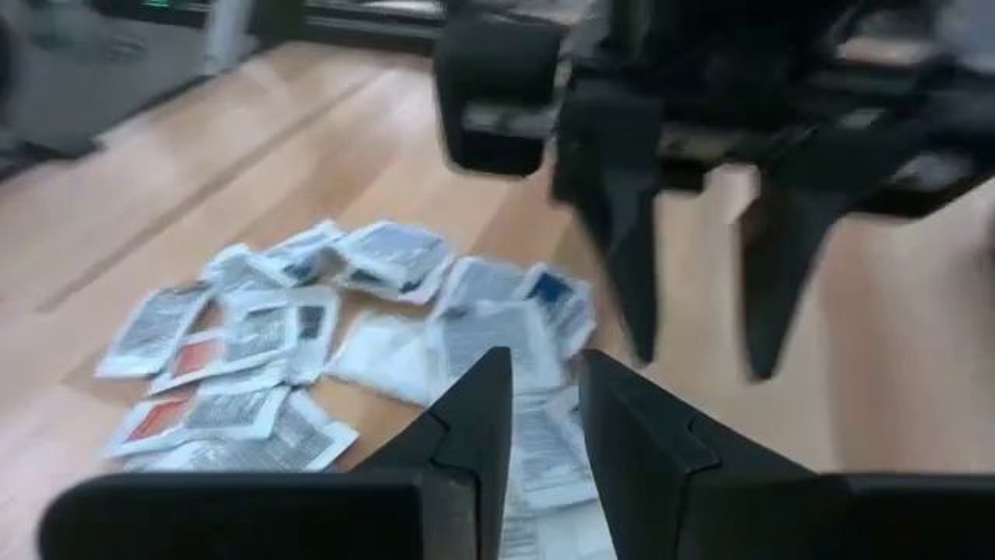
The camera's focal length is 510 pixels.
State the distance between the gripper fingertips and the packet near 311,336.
Something like 0.149 meters.
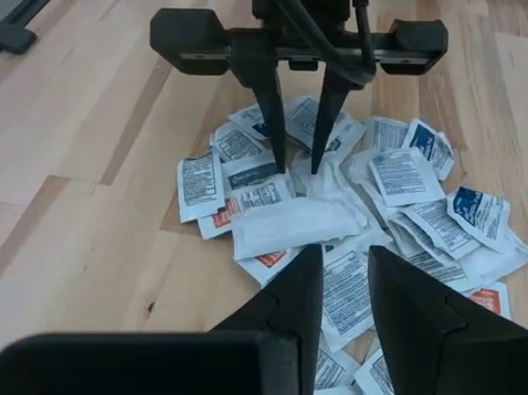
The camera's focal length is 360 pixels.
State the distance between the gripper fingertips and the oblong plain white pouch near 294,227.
Something like 0.127 meters.
